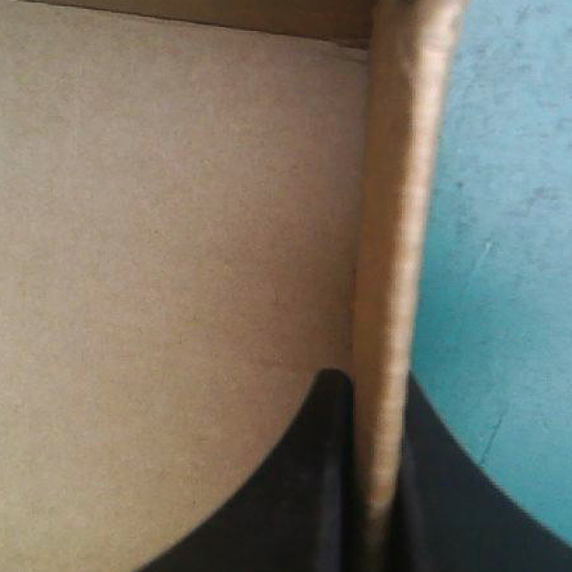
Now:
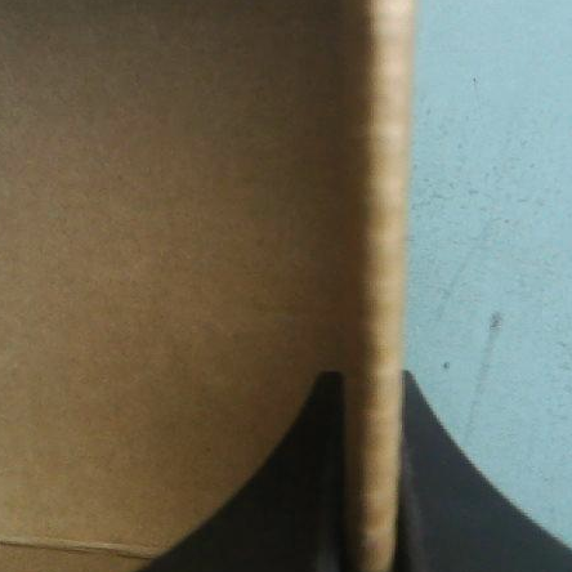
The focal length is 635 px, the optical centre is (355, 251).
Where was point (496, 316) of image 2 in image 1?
out of view
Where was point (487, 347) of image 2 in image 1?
out of view
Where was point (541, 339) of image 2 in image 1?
out of view
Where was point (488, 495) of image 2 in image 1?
on the gripper
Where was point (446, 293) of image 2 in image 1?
out of view
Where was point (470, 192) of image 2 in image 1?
out of view
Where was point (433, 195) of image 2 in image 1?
out of view
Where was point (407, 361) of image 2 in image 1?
[518, 428]
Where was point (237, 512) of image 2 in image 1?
on the gripper
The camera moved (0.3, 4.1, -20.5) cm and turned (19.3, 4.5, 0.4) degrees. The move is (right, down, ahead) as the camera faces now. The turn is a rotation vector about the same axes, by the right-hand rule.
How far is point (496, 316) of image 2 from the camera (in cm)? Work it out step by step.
Match in image 1: out of view, so can't triangulate
Depth by eye ≈ 36.2 cm
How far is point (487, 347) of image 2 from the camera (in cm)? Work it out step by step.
Match in image 1: out of view, so can't triangulate
Depth by eye ≈ 35.9 cm
